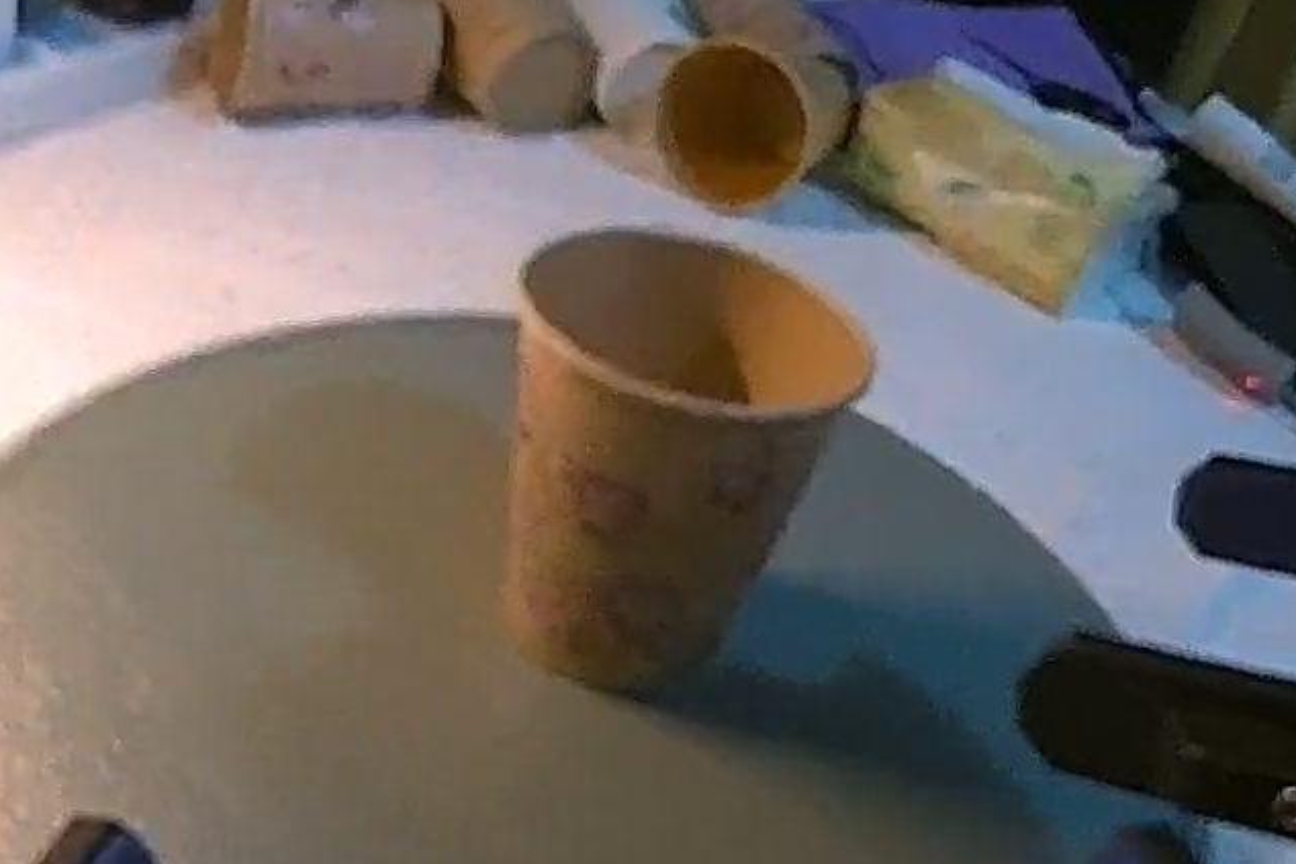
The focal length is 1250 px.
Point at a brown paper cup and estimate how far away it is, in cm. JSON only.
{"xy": [661, 458], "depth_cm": 22.6}
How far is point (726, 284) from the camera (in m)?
0.274
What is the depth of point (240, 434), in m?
0.317
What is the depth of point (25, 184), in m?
0.407
